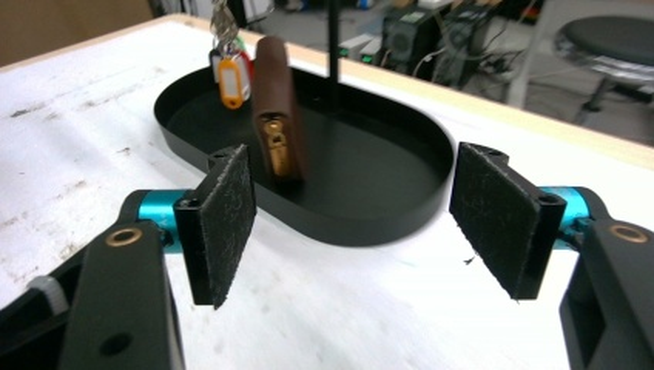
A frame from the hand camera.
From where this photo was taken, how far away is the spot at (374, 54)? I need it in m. about 1.655 m
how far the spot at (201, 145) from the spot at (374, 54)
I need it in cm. about 150.8 cm
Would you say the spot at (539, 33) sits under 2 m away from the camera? yes
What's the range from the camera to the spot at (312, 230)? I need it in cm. about 23.0 cm
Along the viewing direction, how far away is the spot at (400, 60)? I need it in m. about 1.536 m
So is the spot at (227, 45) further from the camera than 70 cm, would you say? no
